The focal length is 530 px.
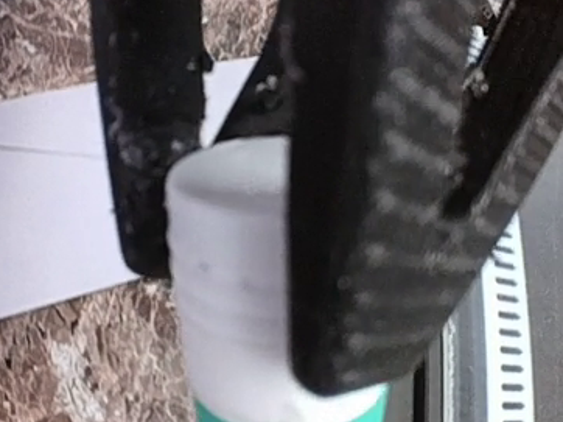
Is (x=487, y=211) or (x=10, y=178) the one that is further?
(x=10, y=178)

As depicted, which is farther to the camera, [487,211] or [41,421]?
[41,421]

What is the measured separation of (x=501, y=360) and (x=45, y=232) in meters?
0.253

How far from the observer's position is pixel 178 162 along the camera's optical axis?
51 mm

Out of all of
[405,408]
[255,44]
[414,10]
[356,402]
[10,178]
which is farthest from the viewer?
[255,44]

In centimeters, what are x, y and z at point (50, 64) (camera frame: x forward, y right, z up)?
(26.5, -12.6, 7.9)

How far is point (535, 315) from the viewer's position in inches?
12.09

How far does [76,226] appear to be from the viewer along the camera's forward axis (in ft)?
0.767

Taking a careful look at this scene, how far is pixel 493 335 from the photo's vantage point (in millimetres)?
289

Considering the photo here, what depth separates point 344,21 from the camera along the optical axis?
3.0 cm

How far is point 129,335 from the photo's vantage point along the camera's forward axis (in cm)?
22.5

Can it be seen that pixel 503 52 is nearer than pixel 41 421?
Yes

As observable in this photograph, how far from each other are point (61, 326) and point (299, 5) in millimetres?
217

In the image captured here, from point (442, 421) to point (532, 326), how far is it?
0.093 metres

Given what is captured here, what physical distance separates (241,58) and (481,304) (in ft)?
0.664

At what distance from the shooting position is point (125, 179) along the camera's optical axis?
0.054 meters

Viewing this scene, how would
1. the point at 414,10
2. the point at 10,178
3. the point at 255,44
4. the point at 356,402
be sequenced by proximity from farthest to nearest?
the point at 255,44, the point at 10,178, the point at 356,402, the point at 414,10

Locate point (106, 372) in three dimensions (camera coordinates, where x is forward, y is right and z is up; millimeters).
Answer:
(214, -75, -70)

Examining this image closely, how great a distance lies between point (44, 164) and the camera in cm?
23.9

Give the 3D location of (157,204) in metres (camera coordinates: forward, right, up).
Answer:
(0.055, -0.013, 0.001)

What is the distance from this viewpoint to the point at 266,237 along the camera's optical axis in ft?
0.138

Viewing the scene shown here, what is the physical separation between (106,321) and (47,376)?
0.036m
